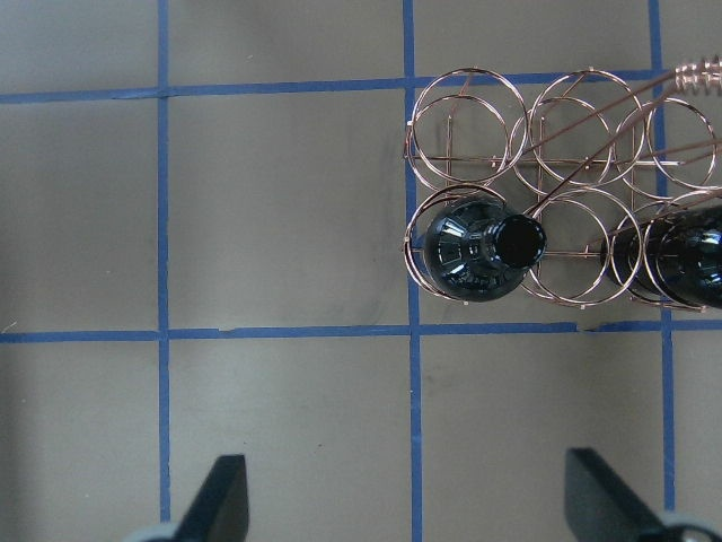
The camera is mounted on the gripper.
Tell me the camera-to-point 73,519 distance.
512 millimetres

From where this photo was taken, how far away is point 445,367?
501 millimetres

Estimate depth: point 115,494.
511 millimetres

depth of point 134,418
511 millimetres

